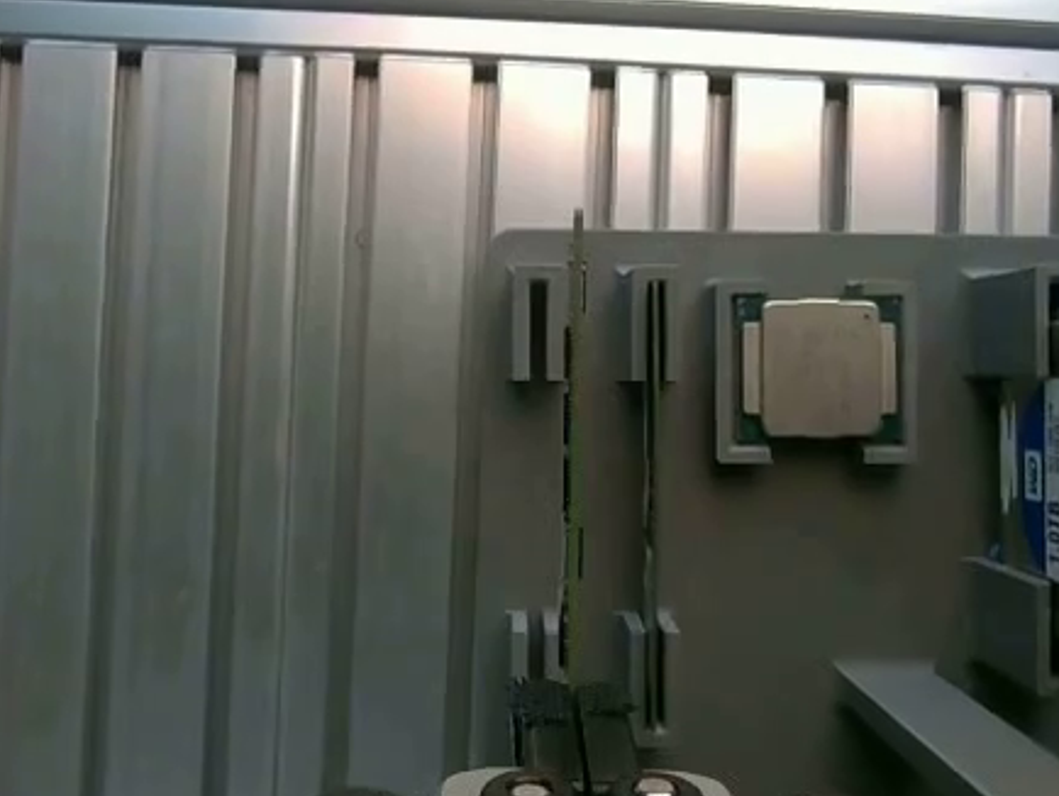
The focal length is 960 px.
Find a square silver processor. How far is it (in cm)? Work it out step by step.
Location: (825, 365)
Edge pixels: (824, 301), (824, 438)
Apparent size = 438 - 301 = 137 px
True size ≈ 4.3 cm
Distance = focal length · true size / apparent size = 960 · 4.3 / 137 = 30.1 cm
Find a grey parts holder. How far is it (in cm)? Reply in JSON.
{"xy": [821, 555], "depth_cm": 31.4}
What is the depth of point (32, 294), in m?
0.32
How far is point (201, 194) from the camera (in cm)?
31.9
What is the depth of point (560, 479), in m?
0.31
